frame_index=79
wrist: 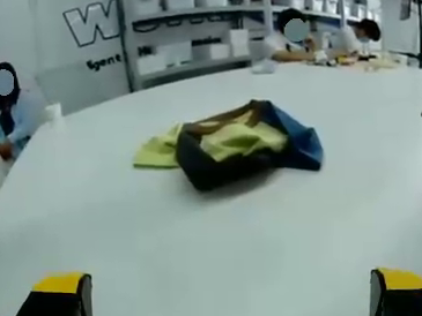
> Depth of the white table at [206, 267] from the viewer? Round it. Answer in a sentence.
From the viewpoint of this photo, the white table at [206, 267] is 22 cm away.
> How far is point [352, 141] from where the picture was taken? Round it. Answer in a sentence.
As far as I can tell, point [352, 141] is 39 cm from the camera.
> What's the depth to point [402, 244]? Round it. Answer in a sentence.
Seen from the camera, point [402, 244] lies at a depth of 18 cm.
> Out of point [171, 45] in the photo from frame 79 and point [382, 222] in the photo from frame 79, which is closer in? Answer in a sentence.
Measured from the camera, the closer of point [171, 45] in the photo from frame 79 and point [382, 222] in the photo from frame 79 is point [382, 222] in the photo from frame 79.
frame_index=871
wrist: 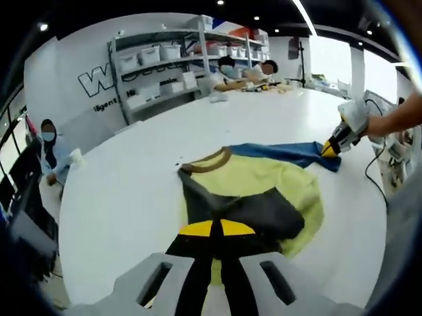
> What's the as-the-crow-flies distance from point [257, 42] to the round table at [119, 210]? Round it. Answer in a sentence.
The distance separating point [257, 42] and the round table at [119, 210] is roughly 445 cm.
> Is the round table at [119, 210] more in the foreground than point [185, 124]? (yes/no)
Yes.
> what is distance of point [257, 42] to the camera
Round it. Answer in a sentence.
From the lens, point [257, 42] is about 279 cm away.
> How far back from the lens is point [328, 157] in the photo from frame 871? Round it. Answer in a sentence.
The range from the camera to point [328, 157] in the photo from frame 871 is 29 cm.
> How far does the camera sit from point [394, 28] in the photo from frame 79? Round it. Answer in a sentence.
The distance from the camera to point [394, 28] in the photo from frame 79 is 357 cm.
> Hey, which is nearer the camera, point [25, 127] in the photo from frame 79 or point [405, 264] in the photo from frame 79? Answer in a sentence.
Comparing point [25, 127] in the photo from frame 79 and point [405, 264] in the photo from frame 79, the smaller distance from the camera belongs to point [405, 264] in the photo from frame 79.
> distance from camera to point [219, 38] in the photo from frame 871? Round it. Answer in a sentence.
Point [219, 38] in the photo from frame 871 has a depth from the camera of 231 cm.
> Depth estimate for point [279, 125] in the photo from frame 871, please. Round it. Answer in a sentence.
The estimated depth of point [279, 125] in the photo from frame 871 from the camera is 50 cm.
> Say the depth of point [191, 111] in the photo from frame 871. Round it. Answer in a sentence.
From where the picture was taken, point [191, 111] in the photo from frame 871 is about 79 cm away.
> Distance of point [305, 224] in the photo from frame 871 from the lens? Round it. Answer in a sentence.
Looking through the camera, point [305, 224] in the photo from frame 871 is about 18 cm away.
